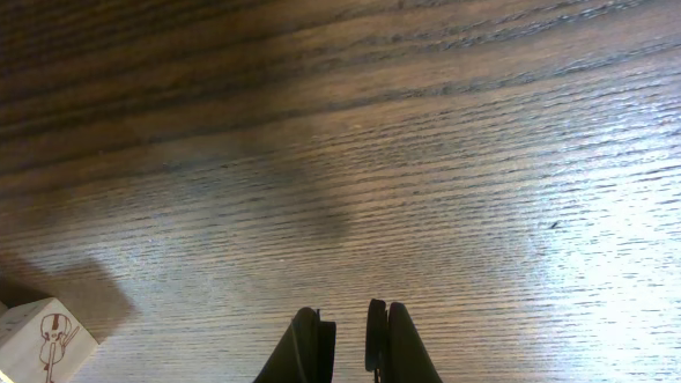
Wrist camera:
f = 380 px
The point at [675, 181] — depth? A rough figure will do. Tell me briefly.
Maybe 95 millimeters.
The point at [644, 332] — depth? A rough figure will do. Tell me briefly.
Maybe 118 millimeters.
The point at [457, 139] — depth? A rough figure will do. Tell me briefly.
Maybe 97 millimeters.
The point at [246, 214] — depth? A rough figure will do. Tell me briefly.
Maybe 117 millimeters.
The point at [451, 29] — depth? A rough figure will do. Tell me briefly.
Maybe 86 millimeters.
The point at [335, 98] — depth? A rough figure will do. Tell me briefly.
Maybe 97 millimeters.
